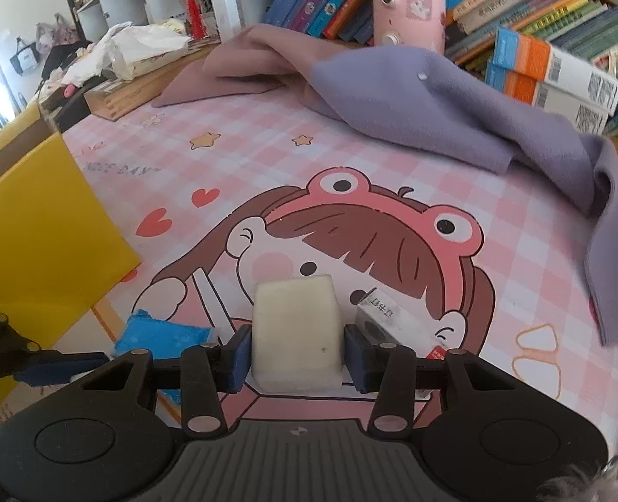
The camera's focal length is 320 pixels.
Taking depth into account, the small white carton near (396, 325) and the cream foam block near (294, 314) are forty-seven millimetres apart.
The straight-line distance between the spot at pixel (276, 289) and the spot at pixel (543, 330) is one hundred sixty-seven millimetres.
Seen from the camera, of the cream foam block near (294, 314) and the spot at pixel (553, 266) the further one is the spot at pixel (553, 266).
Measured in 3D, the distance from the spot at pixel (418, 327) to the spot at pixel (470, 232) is one hundred nine millimetres.
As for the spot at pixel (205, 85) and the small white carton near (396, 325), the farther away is the spot at pixel (205, 85).
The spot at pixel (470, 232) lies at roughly two hundred nine millimetres from the camera.
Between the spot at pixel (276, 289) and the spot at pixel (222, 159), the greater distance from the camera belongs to the spot at pixel (222, 159).
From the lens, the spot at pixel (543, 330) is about one hundred fifty-five millimetres away.
